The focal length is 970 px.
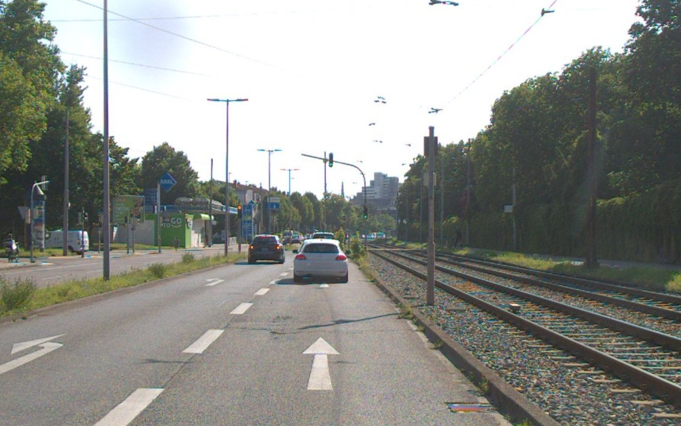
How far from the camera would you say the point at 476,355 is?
1154 cm

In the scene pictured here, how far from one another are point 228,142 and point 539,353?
43.4 m

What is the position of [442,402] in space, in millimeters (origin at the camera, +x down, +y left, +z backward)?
(1721, -972, -9182)

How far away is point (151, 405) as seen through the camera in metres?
8.76

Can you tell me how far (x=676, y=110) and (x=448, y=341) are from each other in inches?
1436

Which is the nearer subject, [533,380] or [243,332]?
[533,380]

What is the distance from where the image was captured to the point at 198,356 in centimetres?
1217

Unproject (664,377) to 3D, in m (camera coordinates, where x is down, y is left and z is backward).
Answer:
(1.69, -3.50, -10.42)

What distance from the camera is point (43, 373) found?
414 inches

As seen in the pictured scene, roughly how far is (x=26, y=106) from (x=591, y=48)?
43.3 meters

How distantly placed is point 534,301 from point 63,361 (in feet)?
43.2

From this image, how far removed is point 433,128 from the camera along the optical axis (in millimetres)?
20448

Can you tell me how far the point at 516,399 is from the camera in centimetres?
869

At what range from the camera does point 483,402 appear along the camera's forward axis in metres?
9.18

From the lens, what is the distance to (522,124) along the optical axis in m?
69.4

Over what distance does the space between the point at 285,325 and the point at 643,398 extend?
8262mm

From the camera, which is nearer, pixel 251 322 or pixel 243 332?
pixel 243 332

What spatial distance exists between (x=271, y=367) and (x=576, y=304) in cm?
1107

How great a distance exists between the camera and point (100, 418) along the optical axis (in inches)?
318

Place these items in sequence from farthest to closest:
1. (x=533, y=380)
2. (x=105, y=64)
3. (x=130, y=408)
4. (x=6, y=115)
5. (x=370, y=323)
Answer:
1. (x=6, y=115)
2. (x=105, y=64)
3. (x=370, y=323)
4. (x=533, y=380)
5. (x=130, y=408)

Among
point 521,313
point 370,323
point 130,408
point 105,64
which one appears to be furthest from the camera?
point 105,64

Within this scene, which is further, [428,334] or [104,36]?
[104,36]

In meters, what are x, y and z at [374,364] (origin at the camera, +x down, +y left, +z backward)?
(1.74, -0.41, -11.58)
